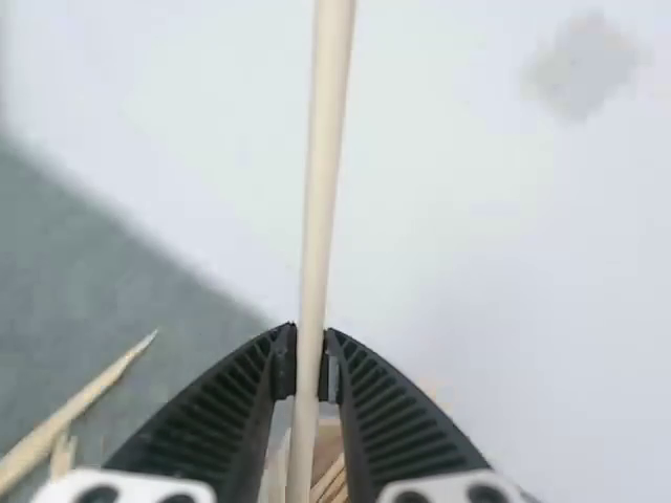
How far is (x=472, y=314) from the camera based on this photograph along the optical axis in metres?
0.446

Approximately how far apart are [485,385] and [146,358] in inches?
12.84

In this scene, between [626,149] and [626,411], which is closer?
[626,149]

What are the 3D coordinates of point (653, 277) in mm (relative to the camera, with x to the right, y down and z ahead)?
(239, 19, 369)

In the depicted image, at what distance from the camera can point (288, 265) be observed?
19.56 inches

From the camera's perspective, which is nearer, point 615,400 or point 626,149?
point 626,149

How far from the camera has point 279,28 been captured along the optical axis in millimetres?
374

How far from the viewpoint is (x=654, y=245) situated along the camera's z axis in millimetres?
356

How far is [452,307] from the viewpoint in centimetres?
45.0

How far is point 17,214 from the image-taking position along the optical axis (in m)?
0.449

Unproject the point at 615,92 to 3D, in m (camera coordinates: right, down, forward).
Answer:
(0.178, -0.105, 0.313)

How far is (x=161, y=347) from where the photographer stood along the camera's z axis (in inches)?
16.90

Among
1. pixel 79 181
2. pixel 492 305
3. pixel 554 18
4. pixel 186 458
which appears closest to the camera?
pixel 186 458

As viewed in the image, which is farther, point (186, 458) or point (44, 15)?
point (44, 15)

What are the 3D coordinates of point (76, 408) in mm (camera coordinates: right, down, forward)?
(-207, 120, 365)

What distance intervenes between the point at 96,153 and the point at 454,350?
0.428 metres

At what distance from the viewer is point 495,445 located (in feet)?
1.690

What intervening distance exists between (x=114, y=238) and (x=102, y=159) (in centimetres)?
9.3

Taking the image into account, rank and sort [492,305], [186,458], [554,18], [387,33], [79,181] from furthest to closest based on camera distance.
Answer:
[79,181] → [492,305] → [387,33] → [554,18] → [186,458]

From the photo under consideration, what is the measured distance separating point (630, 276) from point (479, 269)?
0.115 meters

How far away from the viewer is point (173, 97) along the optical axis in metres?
0.441

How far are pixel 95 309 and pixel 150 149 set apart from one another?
168 mm

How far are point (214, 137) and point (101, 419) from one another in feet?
0.856
